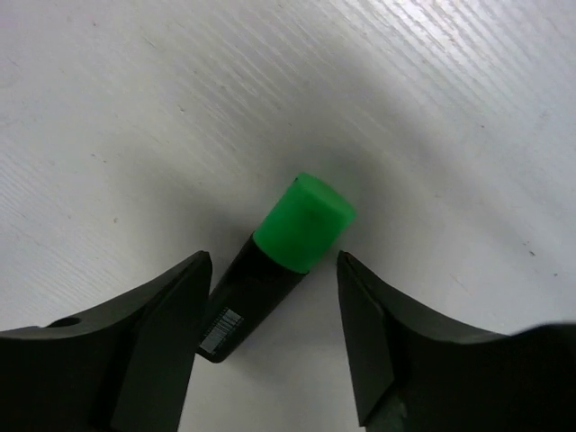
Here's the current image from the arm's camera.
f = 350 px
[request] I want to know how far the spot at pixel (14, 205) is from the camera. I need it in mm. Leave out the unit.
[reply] 164
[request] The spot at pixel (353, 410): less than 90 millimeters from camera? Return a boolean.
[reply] False
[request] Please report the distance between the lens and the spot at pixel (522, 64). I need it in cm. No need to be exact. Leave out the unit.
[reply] 11
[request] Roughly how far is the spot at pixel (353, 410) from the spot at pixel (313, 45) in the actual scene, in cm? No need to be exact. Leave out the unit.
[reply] 18
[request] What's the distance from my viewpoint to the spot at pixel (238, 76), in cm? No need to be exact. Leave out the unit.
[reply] 12
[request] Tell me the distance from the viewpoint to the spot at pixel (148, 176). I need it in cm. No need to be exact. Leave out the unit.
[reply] 15
